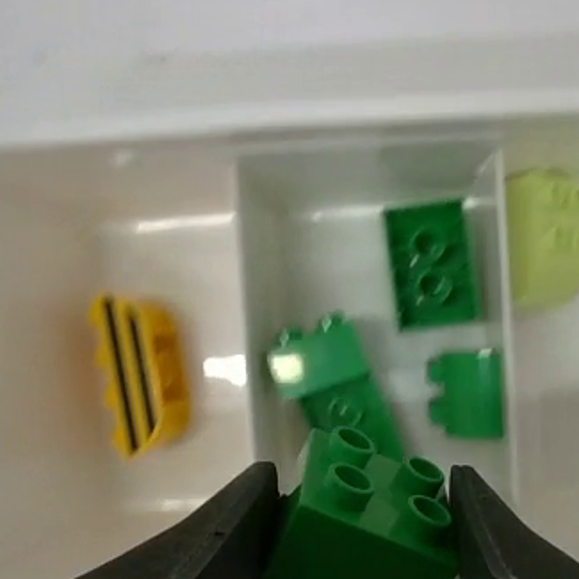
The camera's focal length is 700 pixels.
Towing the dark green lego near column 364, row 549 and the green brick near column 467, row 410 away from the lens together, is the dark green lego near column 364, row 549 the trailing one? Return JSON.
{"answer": "yes"}
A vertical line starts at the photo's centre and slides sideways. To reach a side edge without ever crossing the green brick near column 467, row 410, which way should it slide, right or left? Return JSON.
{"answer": "left"}
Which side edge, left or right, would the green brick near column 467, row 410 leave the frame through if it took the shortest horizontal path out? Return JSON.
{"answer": "right"}
